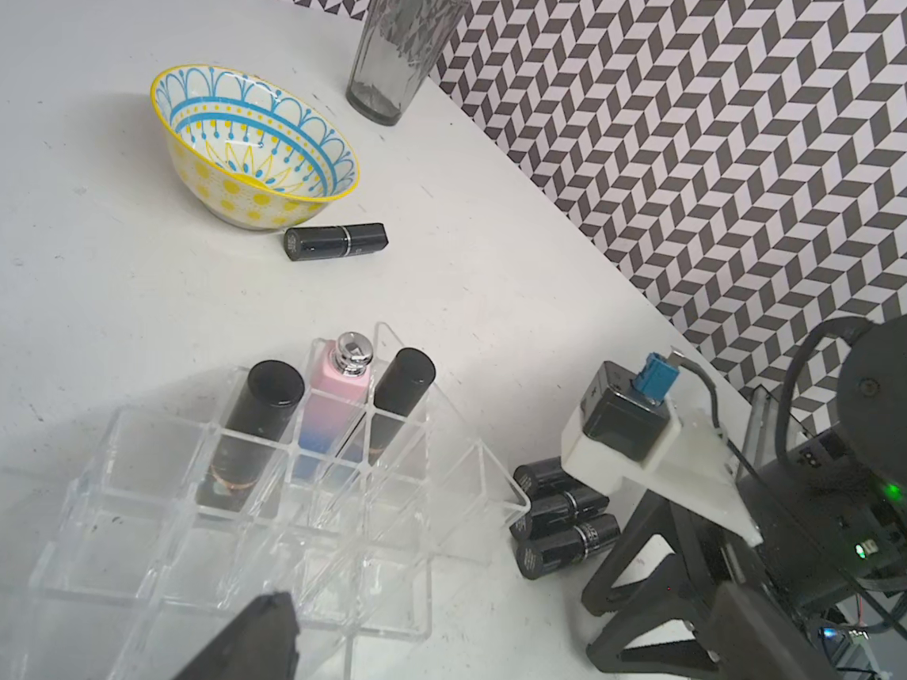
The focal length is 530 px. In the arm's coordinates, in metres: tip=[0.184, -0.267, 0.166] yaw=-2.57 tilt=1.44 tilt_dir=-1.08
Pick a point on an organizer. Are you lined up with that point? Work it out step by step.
Organizer: pixel (49, 547)
Going straight down, the gripper lands: below the image
Gap right in the image ~ -0.091 m
Gap up in the image ~ 0.057 m
Image right, in the arm's axes = (cos(yaw), sin(yaw)) = (cos(-2.57), sin(-2.57)) = (-0.841, -0.541)
Image up, in the arm's axes = (-sin(yaw), cos(yaw)) = (0.541, -0.841)
Move = gap right * image right + gap up * image up = -0.091 * (-0.841, -0.541) + 0.057 * (0.541, -0.841) = (0.107, 0.001) m
Target = tip + move = (0.184, -0.267) + (0.107, 0.001) = (0.291, -0.266) m
Length of the move = sqrt(0.107**2 + 0.001**2) = 0.107 m
Lined up (within 0.02 m)? 0.107 >= 0.02, so no
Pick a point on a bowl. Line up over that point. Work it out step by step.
Bowl: pixel (260, 154)
Going straight down, the gripper lands: below the image
Gap right in the image ~ -0.112 m
Gap up in the image ~ 0.317 m
Image right, in the arm's axes = (cos(yaw), sin(yaw)) = (cos(-2.57), sin(-2.57)) = (-0.841, -0.541)
Image up, in the arm's axes = (-sin(yaw), cos(yaw)) = (0.541, -0.841)
Move = gap right * image right + gap up * image up = -0.112 * (-0.841, -0.541) + 0.317 * (0.541, -0.841) = (0.266, -0.206) m
Target = tip + move = (0.184, -0.267) + (0.266, -0.206) = (0.450, -0.473) m
Length of the move = sqrt(0.266**2 + (-0.206)**2) = 0.336 m
Lined up before moving (within 0.02 m)? 0.336 >= 0.02, so no
